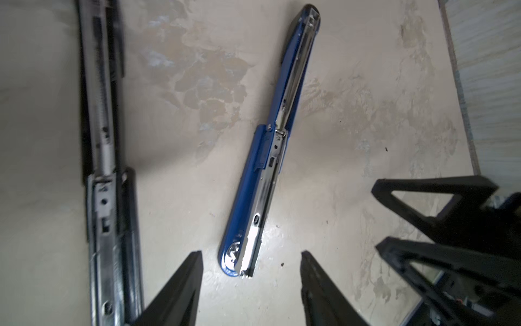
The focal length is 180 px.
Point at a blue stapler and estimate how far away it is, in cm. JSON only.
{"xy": [270, 147], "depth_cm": 18.4}
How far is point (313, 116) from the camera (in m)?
0.24
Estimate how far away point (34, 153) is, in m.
0.14
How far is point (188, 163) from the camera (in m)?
0.18
